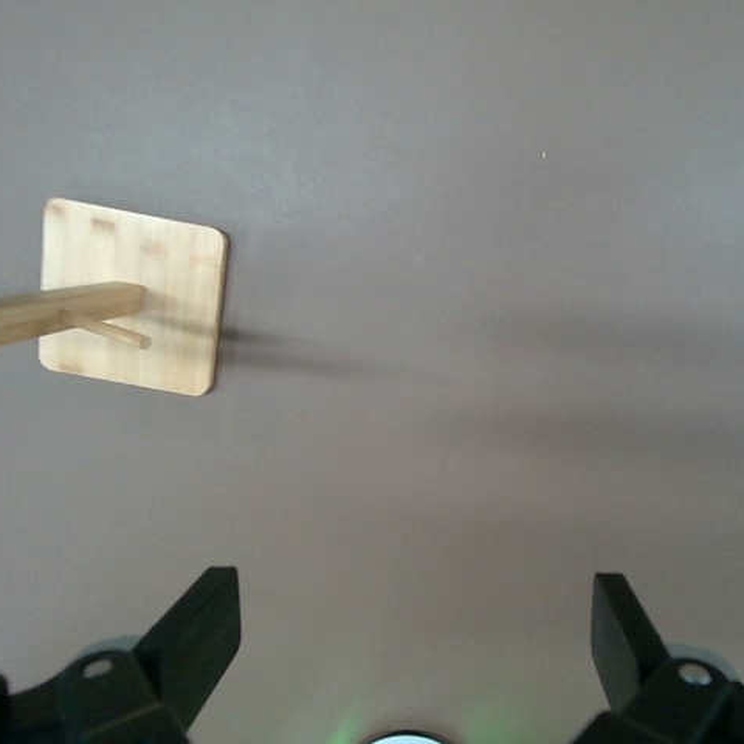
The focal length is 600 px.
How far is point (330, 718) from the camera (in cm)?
67.0
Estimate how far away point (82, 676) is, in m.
0.102
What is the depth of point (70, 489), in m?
0.601
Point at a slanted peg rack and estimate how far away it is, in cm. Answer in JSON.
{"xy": [141, 272], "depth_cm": 54.7}
